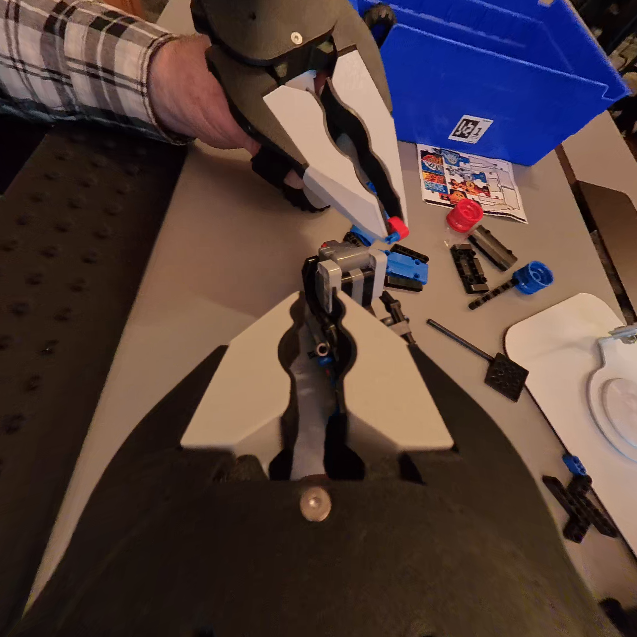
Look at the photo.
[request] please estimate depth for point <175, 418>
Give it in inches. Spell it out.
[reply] three inches
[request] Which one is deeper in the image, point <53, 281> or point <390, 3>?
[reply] point <390, 3>
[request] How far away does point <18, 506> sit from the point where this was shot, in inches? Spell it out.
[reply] five inches
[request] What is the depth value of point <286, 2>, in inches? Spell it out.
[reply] five inches
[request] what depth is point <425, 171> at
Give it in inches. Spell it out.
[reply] thirteen inches
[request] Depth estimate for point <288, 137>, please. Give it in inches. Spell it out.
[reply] six inches
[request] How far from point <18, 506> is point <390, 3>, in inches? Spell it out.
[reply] twenty-four inches
